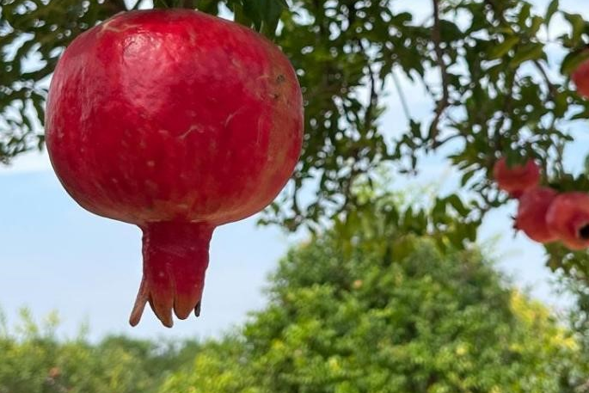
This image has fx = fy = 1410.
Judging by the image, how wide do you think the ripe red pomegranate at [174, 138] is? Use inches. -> Somewhere near 3.9 in.
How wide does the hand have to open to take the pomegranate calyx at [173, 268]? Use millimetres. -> I'd say 25 mm.
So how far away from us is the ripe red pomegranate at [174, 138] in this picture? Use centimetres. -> The camera is 52.4 cm from the ripe red pomegranate at [174, 138].
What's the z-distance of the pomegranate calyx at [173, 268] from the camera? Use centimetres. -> I'd say 55.6 cm.
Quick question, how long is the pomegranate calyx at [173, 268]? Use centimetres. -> About 4.1 cm.
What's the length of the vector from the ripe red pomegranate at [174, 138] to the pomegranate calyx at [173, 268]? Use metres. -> roughly 0.062 m
